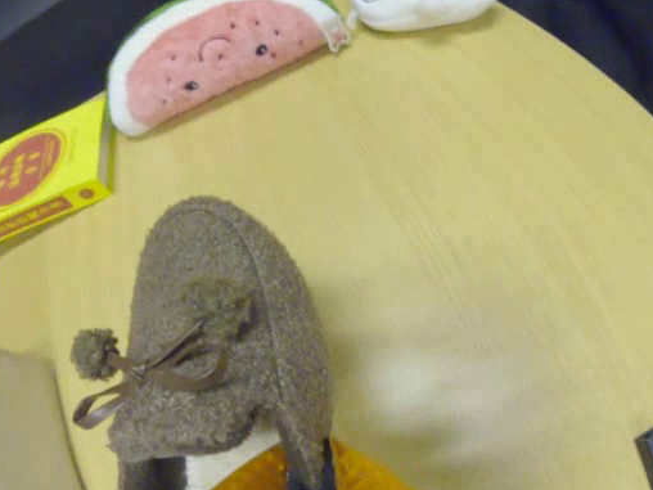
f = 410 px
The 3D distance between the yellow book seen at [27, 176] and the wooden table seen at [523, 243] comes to 55.9cm.
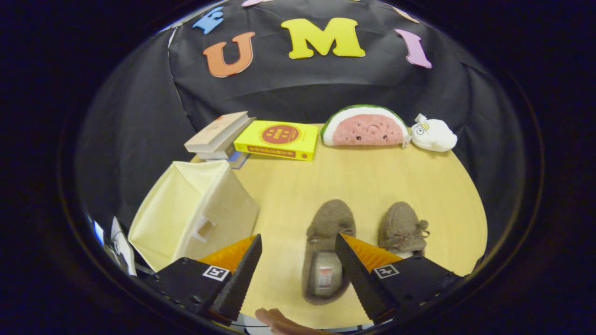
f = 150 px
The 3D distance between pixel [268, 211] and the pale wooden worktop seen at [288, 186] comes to 9.4cm.
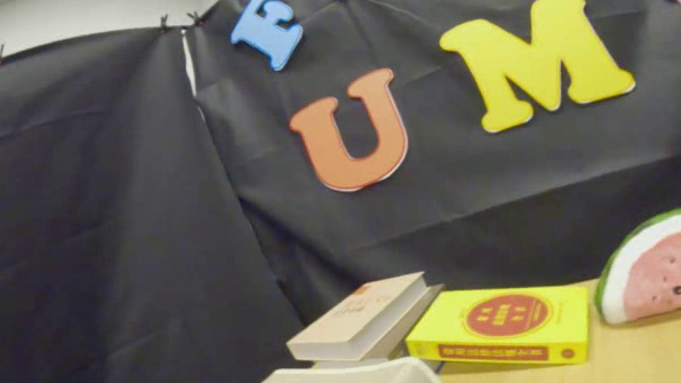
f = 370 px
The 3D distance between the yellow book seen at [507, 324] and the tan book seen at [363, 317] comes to 23.6cm.
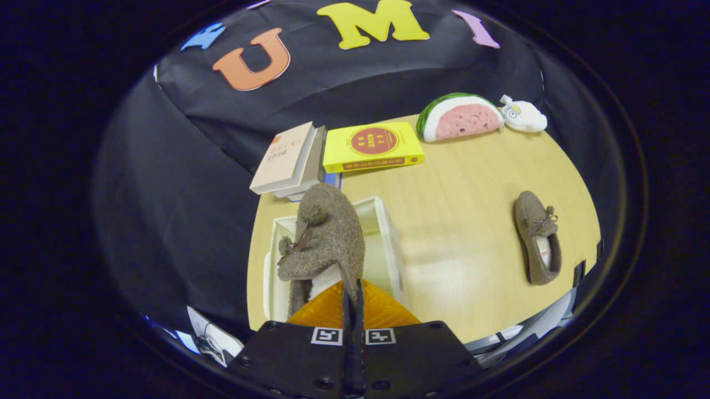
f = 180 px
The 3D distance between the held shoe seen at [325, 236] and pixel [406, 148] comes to 39.4cm.
